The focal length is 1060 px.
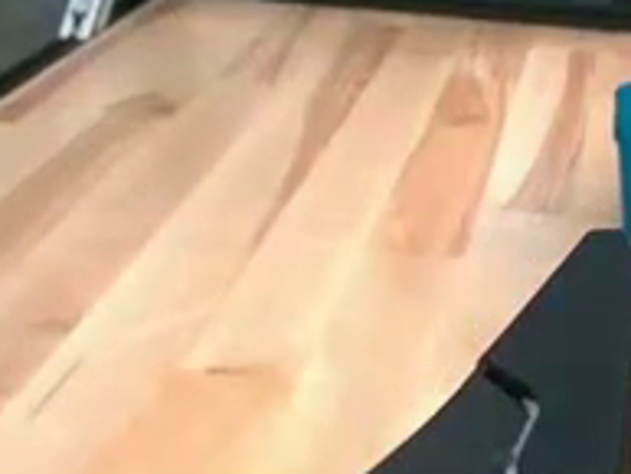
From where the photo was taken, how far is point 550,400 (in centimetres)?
7.0

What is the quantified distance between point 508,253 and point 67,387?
0.591 ft

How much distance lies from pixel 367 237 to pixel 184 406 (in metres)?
0.128

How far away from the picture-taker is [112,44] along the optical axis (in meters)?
0.704

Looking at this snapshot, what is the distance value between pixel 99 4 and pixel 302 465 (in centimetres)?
45.7

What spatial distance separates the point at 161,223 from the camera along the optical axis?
49.6 centimetres

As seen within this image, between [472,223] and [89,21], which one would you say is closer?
[472,223]

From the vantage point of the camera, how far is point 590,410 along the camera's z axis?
0.223ft

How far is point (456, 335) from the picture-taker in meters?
0.410

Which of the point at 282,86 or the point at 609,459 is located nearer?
the point at 609,459

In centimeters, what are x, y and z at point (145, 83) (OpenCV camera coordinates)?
(-9.4, -9.0, 64.5)

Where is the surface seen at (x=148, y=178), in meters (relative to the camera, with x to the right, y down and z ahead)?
(-0.076, -0.029, 0.536)

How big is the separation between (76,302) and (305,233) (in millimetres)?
97

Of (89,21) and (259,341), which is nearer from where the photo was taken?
(259,341)

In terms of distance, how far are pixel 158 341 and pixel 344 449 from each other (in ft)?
0.307

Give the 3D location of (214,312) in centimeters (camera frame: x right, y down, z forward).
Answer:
(-3.6, 2.8, 43.3)

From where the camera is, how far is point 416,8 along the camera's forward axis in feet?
2.481

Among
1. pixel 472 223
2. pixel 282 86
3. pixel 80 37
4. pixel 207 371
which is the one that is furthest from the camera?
pixel 80 37

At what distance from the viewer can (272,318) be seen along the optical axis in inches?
16.79

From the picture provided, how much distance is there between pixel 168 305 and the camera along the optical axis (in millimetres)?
437

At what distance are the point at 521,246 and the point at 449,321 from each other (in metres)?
0.067

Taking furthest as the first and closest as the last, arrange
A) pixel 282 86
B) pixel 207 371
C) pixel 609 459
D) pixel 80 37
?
pixel 80 37, pixel 282 86, pixel 207 371, pixel 609 459

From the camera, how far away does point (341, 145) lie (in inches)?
22.20
